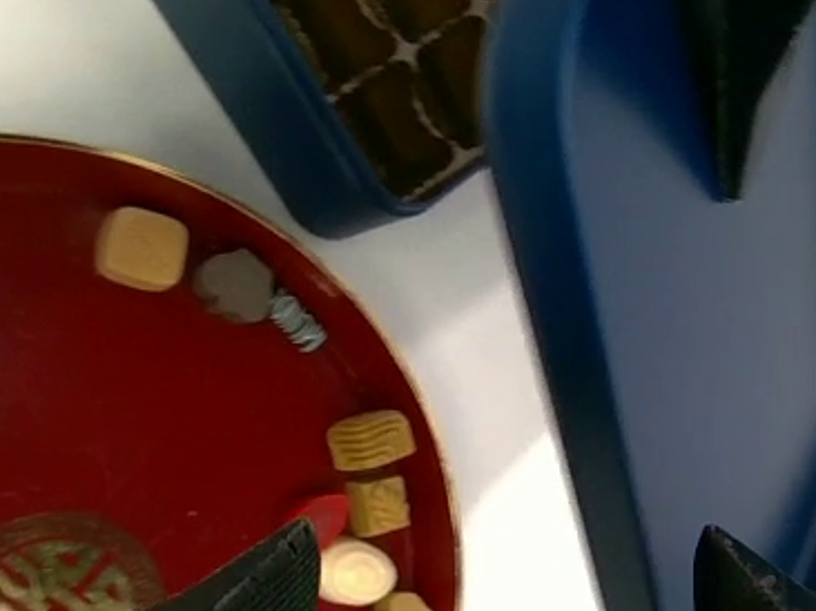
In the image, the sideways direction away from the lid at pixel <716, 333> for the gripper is left.
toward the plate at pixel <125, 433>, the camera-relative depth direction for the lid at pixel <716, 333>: farther
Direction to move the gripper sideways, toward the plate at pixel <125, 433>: left.
